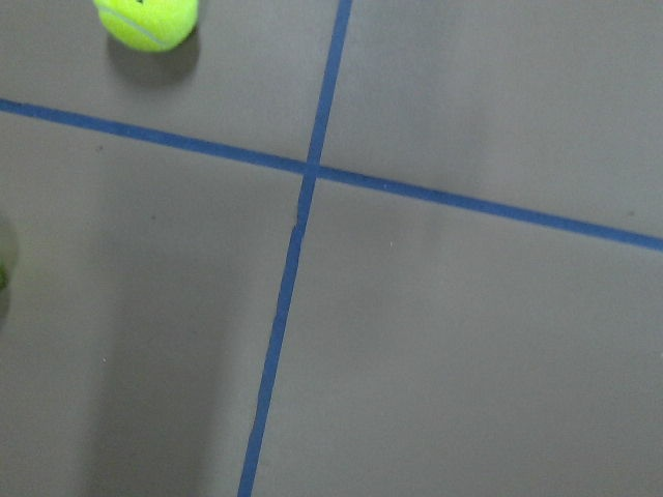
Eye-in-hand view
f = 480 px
**Question:** Report the depth value at point <438, 272>. Reply in plain English.
**Answer:** Maybe 14.7 in.

**Question:** What's the distance between point <330, 343> and point <294, 372>? Reply in plain English.
**Answer:** About 1.4 in, straight-line.

**Question:** Estimate how far from the lens point <154, 224> is. Reply in plain English.
**Answer:** That's 14.3 in.

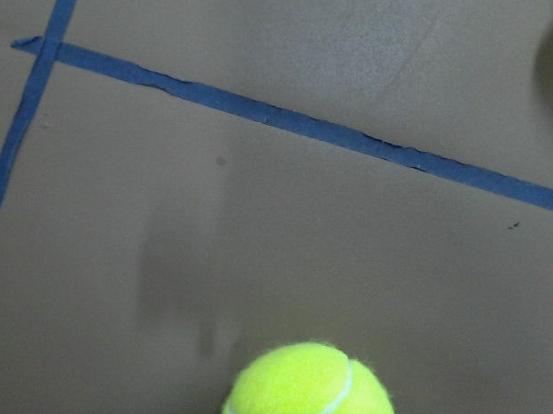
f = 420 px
**Question:** Report the depth value at point <86, 75>. Reply in plain English.
**Answer:** Maybe 8.1 in.

**Question:** What's the distance between point <354, 195> and point <426, 222>? Reply in plain English.
**Answer:** About 1.5 in, straight-line.

**Question:** Estimate how far from the lens point <354, 195> is. Reply in plain English.
**Answer:** That's 8.0 in.

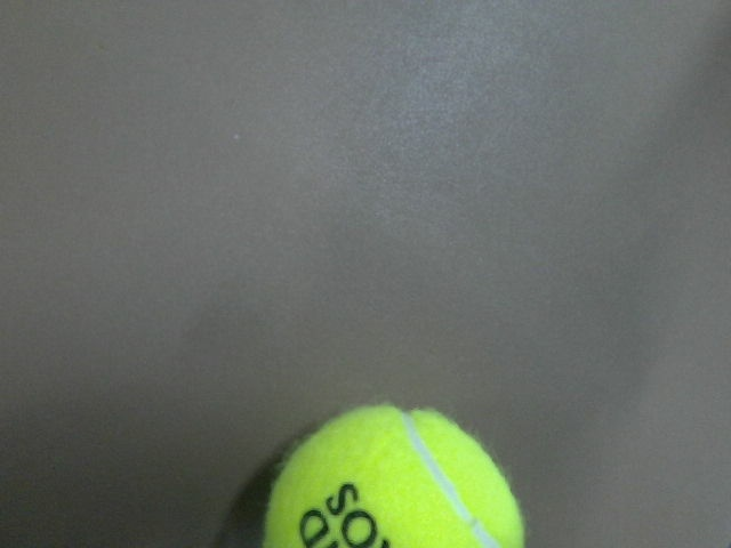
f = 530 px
**Question:** Report the depth value at point <456, 348>. Reply in plain English.
**Answer:** Maybe 7.2 in.

**Question:** What's the distance between point <486, 55> and point <99, 307>? Reply in plain English.
**Answer:** About 6.0 in, straight-line.

**Question:** Estimate how far from the lens point <54, 94> is. Reply in plain English.
**Answer:** That's 6.4 in.

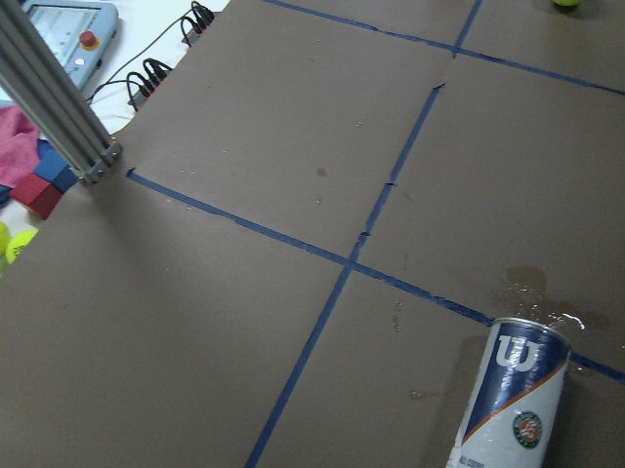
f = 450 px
**Question:** Report the depth value at point <116, 197>. Reply in plain English.
**Answer:** Maybe 24.5 in.

**Question:** What's the distance between point <552, 168> and point <400, 214>? Reply in plain English.
**Answer:** About 8.2 in, straight-line.

**Question:** Estimate how far from the lens point <493, 16> is. Reply in plain English.
**Answer:** That's 28.6 in.

